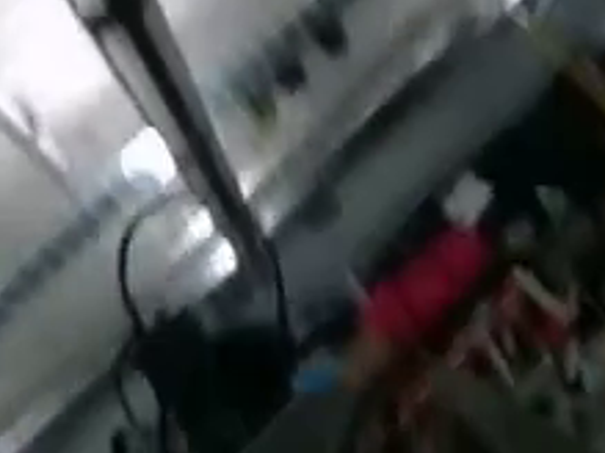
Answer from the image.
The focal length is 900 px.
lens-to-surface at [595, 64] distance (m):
3.23
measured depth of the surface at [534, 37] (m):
3.40
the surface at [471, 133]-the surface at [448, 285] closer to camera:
surface at [448, 285]
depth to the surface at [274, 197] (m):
3.41
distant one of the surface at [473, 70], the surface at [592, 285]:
surface at [473, 70]
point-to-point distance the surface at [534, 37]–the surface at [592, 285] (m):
1.23
